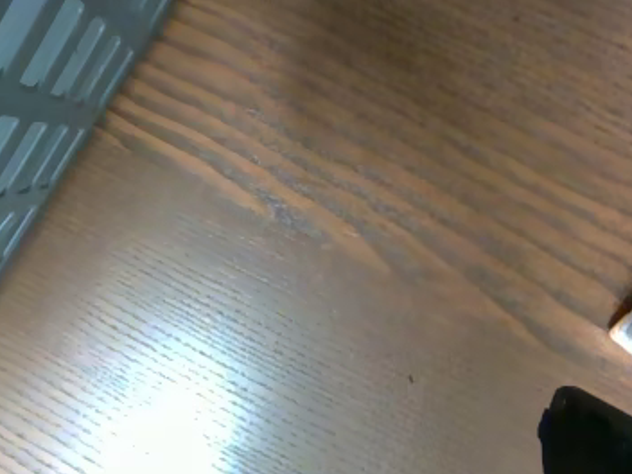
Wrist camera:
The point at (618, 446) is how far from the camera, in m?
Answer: roughly 0.079 m
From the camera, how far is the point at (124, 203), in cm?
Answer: roughly 27.1 cm
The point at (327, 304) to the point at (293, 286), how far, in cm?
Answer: roughly 1.8 cm
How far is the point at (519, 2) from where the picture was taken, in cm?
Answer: roughly 27.1 cm
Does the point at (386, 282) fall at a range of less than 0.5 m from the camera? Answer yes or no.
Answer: yes
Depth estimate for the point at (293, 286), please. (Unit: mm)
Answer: roughly 276 mm
